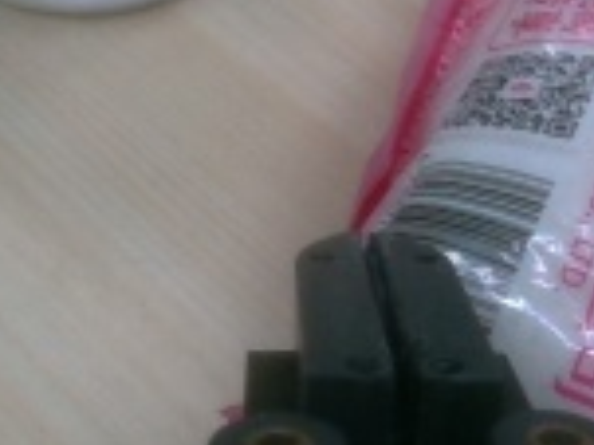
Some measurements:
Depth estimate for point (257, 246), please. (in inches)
6.4 in
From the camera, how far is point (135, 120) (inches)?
7.0 in
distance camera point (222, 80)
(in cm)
18.6 cm
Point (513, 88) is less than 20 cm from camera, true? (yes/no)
yes
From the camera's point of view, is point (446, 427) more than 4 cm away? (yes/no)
yes
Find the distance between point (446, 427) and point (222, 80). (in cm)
12.6 cm
